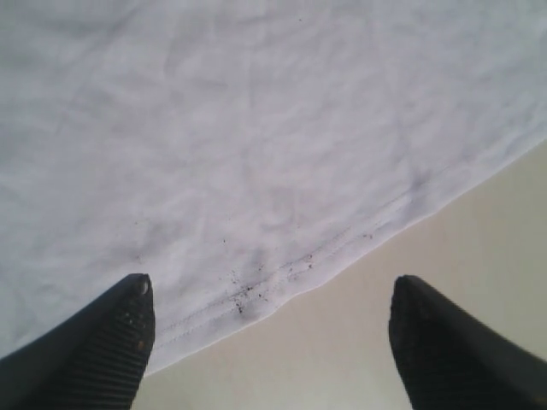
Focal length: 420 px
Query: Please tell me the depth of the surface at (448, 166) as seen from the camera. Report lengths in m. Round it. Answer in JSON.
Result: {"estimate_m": 0.27}
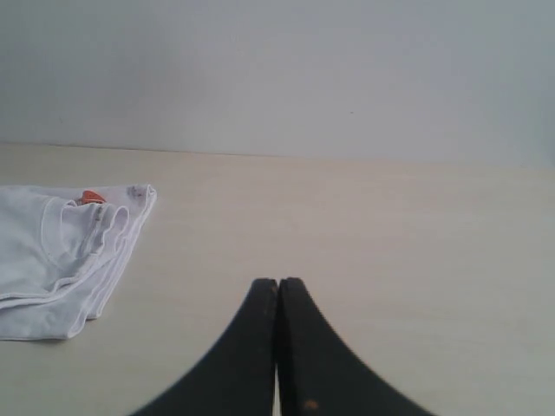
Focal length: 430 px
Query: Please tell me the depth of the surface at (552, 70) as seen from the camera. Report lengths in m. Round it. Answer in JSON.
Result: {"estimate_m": 0.56}
